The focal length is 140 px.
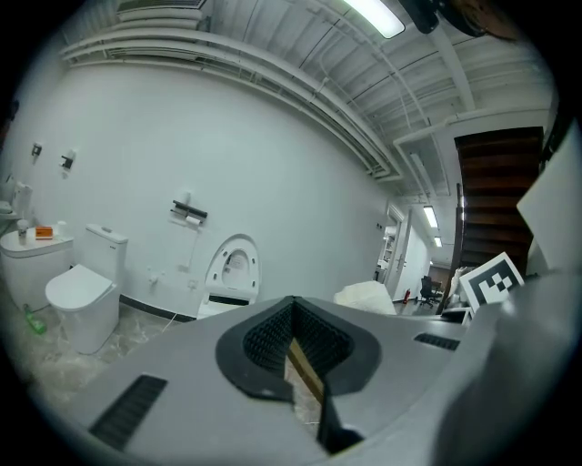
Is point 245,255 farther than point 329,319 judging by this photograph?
Yes

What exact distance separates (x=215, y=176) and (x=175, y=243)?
2.211 ft

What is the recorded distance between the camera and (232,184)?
1.150 meters

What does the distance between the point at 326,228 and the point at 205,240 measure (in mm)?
1311

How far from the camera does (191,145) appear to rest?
0.948 metres

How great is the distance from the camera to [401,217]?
278.6 centimetres

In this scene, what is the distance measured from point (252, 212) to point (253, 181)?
0.298m

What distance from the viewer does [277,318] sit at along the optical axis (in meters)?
0.083

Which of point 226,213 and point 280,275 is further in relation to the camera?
point 280,275

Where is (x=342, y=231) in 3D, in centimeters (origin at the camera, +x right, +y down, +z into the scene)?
(68.6, -0.7, 180.3)

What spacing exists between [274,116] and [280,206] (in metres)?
1.061

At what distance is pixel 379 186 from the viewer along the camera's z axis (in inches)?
88.28

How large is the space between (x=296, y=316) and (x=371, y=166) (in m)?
2.473

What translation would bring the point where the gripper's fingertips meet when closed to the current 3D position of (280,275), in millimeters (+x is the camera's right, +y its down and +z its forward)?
(-130, 406, 1303)

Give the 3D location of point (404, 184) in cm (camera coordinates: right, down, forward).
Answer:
(222.2, -95.0, 219.1)

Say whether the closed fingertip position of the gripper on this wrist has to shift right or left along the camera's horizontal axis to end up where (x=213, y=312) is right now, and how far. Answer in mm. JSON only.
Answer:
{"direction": "left", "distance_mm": 528}

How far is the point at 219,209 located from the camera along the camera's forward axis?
1.114 m

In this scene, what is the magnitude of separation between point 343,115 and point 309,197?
1.085 metres

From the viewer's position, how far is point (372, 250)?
2186 millimetres

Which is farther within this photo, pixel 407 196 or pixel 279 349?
pixel 407 196

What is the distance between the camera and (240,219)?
3.942 ft

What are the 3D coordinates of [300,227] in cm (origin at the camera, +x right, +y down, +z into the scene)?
(9.3, -5.5, 149.4)

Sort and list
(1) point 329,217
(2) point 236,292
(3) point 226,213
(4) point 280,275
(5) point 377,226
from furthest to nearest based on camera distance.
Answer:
(5) point 377,226 → (1) point 329,217 → (4) point 280,275 → (3) point 226,213 → (2) point 236,292

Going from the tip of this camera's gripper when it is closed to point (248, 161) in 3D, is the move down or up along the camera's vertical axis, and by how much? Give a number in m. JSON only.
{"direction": "up", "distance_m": 0.733}

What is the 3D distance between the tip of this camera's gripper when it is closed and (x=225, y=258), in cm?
97.7

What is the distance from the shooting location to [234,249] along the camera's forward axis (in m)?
1.004

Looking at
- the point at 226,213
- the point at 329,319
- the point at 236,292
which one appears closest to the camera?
the point at 329,319
